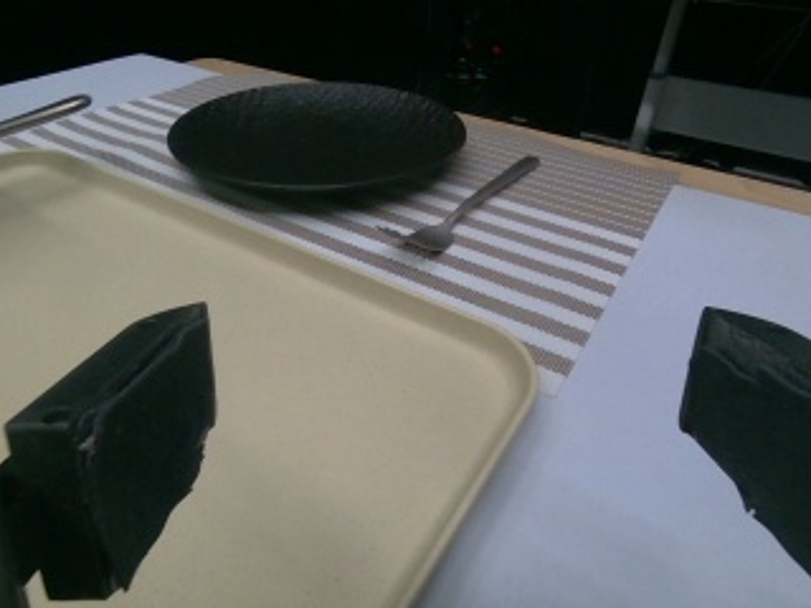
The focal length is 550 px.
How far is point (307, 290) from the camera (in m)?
0.27
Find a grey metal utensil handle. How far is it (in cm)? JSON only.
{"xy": [528, 163], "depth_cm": 39.7}
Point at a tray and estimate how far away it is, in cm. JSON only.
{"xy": [24, 249], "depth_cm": 29.3}
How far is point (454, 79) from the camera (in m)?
1.75
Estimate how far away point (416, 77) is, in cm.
158.8
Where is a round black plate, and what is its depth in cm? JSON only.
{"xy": [307, 135], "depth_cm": 41.9}
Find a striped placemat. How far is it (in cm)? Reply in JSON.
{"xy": [528, 272], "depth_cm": 29.2}
